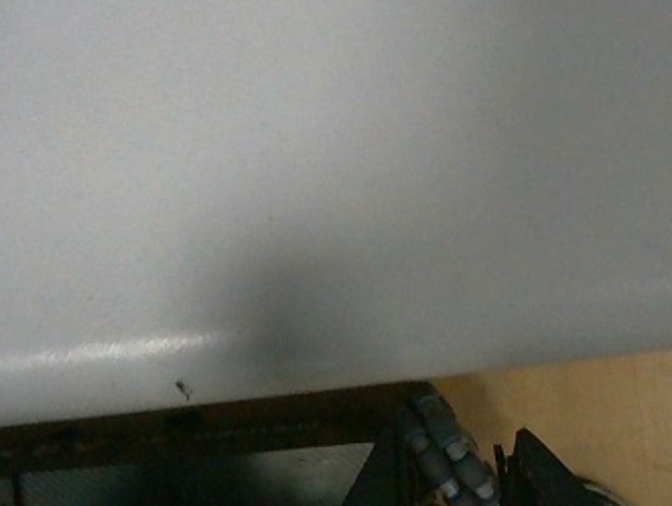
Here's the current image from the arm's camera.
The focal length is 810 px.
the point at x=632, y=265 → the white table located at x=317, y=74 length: 57 millimeters
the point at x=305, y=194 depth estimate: 127 millimeters
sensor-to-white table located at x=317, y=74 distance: 127 millimeters
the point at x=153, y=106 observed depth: 129 millimeters
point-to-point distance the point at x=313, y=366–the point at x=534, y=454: 50 millimeters
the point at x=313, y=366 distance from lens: 129 millimeters
